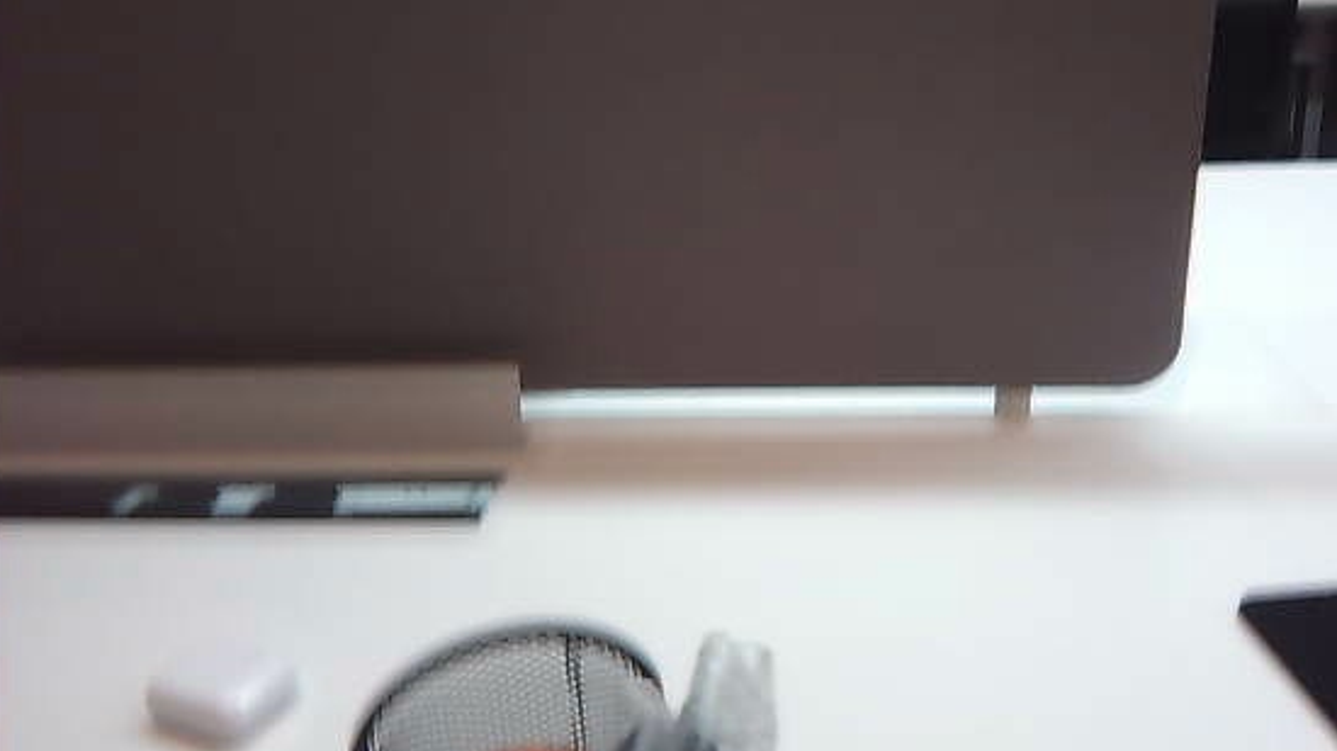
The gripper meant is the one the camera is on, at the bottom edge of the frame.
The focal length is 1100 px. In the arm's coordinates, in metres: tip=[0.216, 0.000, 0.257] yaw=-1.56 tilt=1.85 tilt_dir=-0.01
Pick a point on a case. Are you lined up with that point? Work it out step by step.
Case: at (222, 696)
Where the gripper would land if lowered straight down: below the picture
Offset right in the picture ≈ -0.237 m
Offset up in the picture ≈ 0.319 m
Picture right, in the arm's axes = (cos(yaw), sin(yaw)) = (cos(-1.56), sin(-1.56)) = (0.011, -1.000)
Picture up, in the arm's axes = (-sin(yaw), cos(yaw)) = (1.000, 0.011)
Move = offset right · picture right + offset up · picture up = -0.237 · (0.011, -1.000) + 0.319 · (1.000, 0.011) = (0.316, 0.241) m
Goal = tip + move = (0.216, 0.000) + (0.316, 0.241) = (0.532, 0.241) m
Distance to move = √(0.316² + 0.241²) = 0.397 m
Lined up (within 0.02 m)? 0.397 ≥ 0.02, so no
